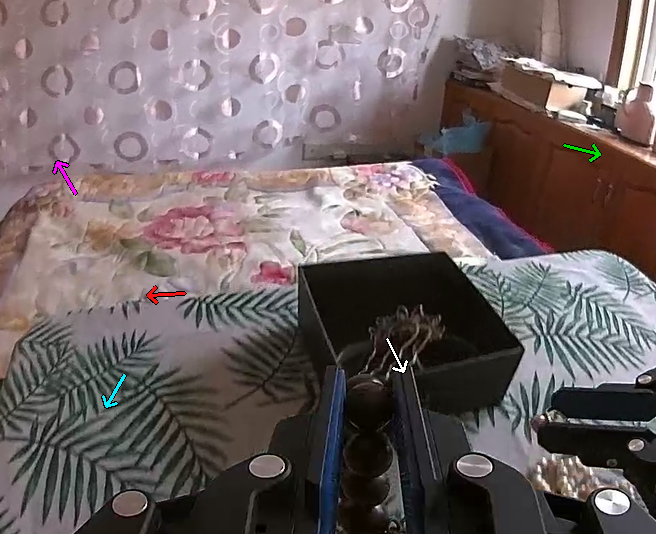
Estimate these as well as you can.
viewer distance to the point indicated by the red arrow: 84 centimeters
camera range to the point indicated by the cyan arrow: 28 centimeters
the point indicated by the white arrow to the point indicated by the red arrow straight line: 82 centimeters
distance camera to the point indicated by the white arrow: 12 centimeters
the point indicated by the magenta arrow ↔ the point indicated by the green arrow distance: 228 centimeters
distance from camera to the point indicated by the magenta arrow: 178 centimeters
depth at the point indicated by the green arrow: 137 centimeters
